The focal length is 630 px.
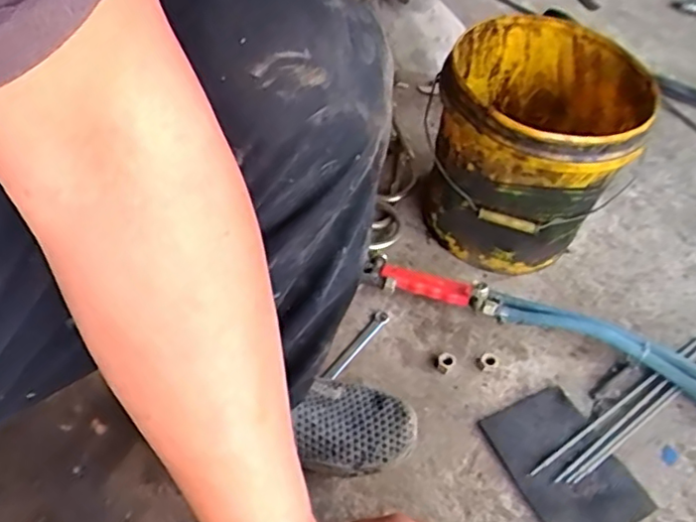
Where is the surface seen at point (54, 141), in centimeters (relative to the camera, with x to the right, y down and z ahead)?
(-10.8, -4.4, 23.1)

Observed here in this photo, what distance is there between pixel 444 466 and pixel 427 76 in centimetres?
68.6

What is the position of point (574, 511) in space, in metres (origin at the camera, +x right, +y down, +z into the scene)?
(0.240, 0.266, 0.669)

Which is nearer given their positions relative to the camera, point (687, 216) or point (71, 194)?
point (71, 194)

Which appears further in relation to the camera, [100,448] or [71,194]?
[100,448]

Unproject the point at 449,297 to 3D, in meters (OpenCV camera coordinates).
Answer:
(0.130, 0.047, 0.810)

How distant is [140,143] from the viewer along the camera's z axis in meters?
0.237

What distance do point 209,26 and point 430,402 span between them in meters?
0.558

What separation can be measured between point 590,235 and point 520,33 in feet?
0.990

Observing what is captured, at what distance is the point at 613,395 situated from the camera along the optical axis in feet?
2.492

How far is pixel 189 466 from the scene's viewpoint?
29.8 cm

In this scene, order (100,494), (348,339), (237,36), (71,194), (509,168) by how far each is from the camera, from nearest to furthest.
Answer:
(71,194) < (237,36) < (100,494) < (509,168) < (348,339)

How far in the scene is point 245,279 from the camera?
27.5 centimetres

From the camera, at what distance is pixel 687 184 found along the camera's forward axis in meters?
0.981

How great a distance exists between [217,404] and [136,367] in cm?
3.9

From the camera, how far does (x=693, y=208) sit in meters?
0.954

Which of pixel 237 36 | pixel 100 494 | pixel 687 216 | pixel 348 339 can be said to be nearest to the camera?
pixel 237 36

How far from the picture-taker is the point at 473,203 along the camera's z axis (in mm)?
796

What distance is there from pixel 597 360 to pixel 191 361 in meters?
0.646

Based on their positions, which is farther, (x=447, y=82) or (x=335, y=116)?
(x=447, y=82)

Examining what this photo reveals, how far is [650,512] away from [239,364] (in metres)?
0.581

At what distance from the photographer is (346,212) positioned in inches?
16.35

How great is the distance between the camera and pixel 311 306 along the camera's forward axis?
1.553 ft
